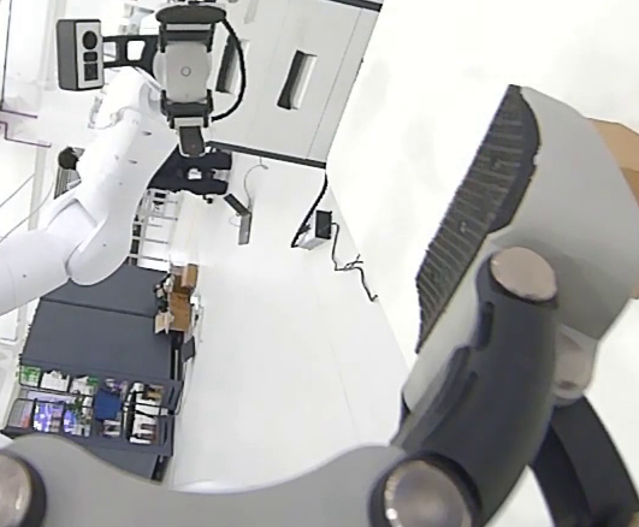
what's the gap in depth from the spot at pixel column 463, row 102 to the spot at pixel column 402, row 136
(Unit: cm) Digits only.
11
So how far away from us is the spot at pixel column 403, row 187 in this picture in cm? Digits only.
67
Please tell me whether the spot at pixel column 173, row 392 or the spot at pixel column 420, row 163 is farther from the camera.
spot at pixel column 173, row 392
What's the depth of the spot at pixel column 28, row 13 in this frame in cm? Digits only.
557
